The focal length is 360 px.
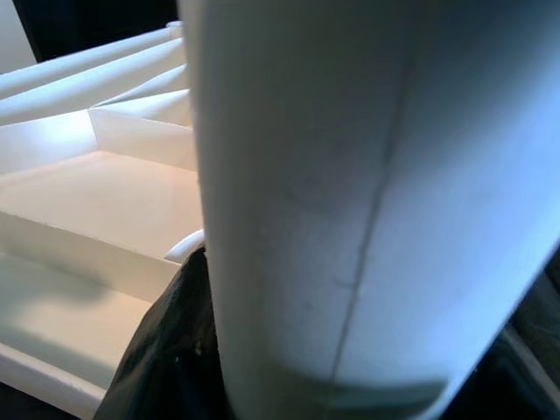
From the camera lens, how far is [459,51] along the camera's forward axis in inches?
1.49

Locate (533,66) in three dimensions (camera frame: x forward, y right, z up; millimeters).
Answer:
(39, 28, 16)

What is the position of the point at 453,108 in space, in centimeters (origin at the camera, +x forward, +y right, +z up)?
(4.0, 2.0, 1.1)

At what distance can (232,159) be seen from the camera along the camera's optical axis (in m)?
0.051

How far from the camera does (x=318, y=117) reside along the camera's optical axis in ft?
0.140

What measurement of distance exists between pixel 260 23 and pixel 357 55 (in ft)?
0.041

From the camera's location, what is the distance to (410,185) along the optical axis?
0.144 ft

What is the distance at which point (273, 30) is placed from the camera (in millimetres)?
41

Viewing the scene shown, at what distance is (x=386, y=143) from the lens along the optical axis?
42 mm

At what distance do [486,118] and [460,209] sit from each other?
0.038 feet

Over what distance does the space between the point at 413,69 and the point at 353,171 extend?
0.043 ft

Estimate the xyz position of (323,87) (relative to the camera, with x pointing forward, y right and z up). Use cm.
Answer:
(4.1, 0.5, 1.4)

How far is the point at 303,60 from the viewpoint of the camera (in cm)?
4.1

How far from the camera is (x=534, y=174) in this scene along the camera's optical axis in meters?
0.045

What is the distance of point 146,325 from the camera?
6.4 cm
